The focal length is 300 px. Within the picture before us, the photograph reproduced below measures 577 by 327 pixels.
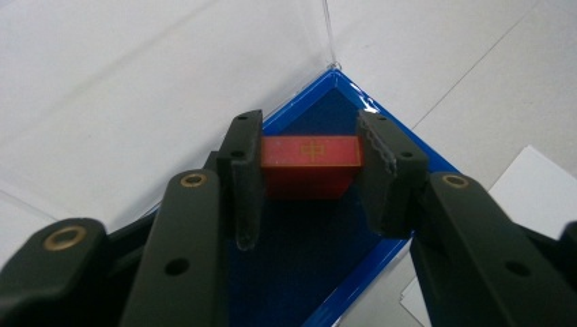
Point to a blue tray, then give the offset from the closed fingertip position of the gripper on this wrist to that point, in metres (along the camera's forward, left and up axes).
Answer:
[340,271], offset (0.011, -0.016, -0.048)

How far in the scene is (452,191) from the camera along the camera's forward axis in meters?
0.072

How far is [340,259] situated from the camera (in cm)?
12.0

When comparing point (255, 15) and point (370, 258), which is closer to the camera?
point (370, 258)

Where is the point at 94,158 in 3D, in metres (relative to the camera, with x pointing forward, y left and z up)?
(0.152, 0.101, 0.003)

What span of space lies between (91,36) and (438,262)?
21.7 cm

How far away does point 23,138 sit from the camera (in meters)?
0.156

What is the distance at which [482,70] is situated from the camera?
6.76 inches

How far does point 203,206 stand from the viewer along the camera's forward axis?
0.066 metres

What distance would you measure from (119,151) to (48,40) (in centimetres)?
9.4

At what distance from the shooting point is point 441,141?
155 mm

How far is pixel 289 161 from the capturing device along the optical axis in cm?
9.9

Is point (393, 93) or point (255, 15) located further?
point (255, 15)

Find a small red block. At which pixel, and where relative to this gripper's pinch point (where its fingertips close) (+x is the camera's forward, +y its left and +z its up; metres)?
(312, 164), offset (-0.008, -0.003, -0.005)

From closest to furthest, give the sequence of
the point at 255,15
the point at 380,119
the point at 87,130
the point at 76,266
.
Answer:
the point at 76,266 < the point at 380,119 < the point at 87,130 < the point at 255,15

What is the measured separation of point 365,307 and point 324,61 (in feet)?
0.430

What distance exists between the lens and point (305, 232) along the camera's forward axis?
4.90 inches

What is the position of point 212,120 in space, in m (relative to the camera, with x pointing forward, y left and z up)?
(0.160, 0.041, 0.023)

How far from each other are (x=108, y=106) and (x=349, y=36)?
0.146 m
